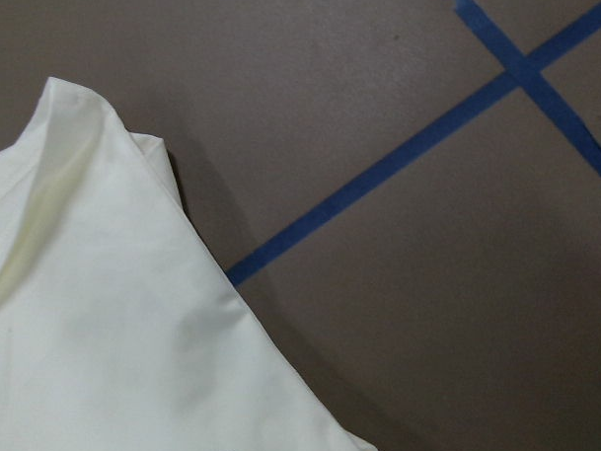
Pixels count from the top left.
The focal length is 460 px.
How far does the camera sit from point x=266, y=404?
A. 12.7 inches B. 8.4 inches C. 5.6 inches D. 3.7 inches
B. 8.4 inches
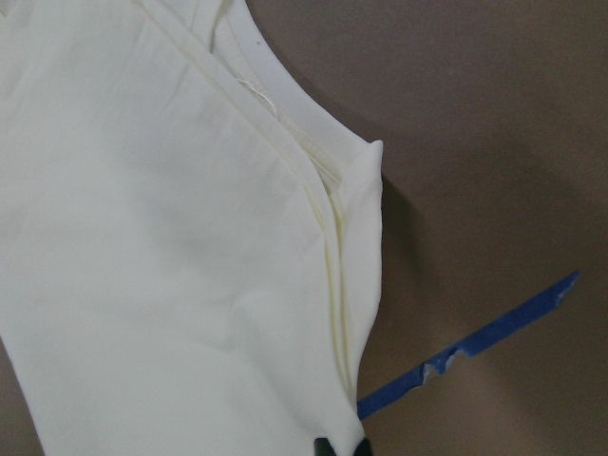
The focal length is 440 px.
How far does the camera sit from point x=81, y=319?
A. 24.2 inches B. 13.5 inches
B. 13.5 inches
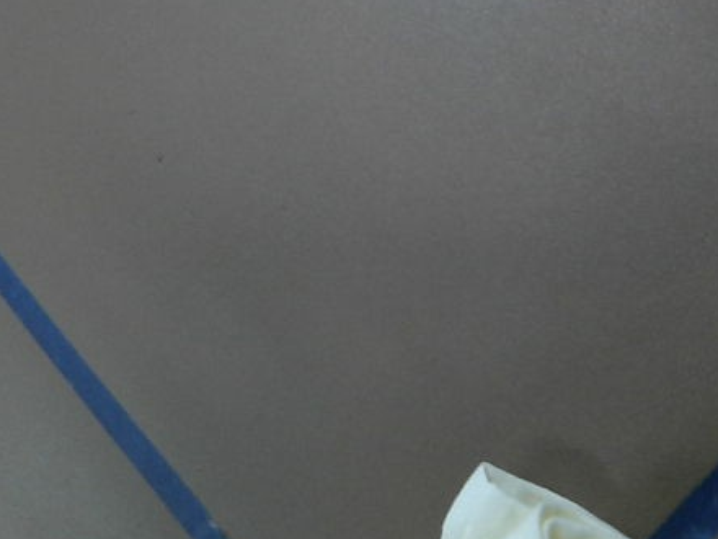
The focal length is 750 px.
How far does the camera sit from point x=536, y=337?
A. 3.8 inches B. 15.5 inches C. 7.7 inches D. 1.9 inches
C. 7.7 inches
